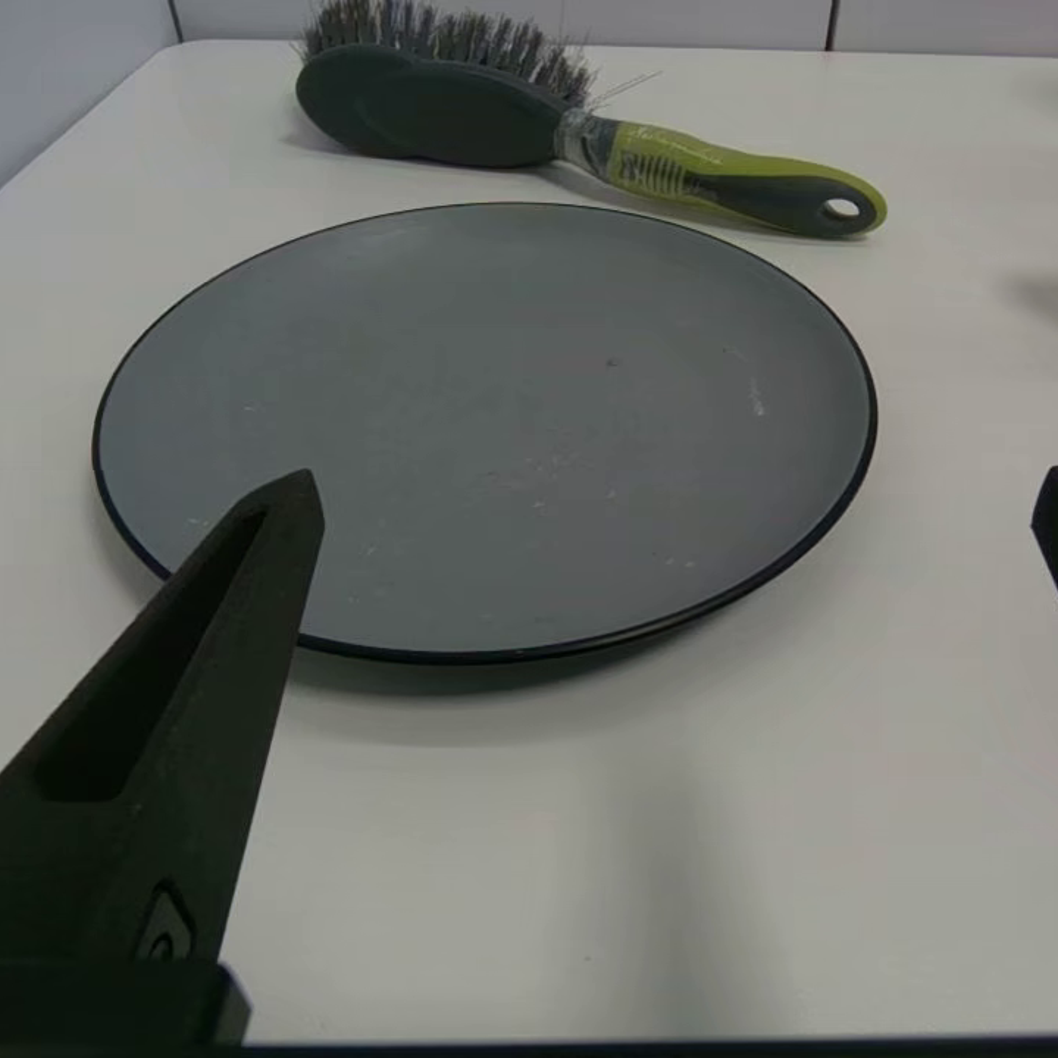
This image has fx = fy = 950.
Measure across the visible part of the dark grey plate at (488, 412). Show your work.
Actual size ≈ 21.4 cm
Edge pixels: (93, 433), (877, 433)
Size in the image = 877 - 93 = 784 px
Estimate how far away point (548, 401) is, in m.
0.297
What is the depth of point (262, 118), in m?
0.491
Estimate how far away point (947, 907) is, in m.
0.184
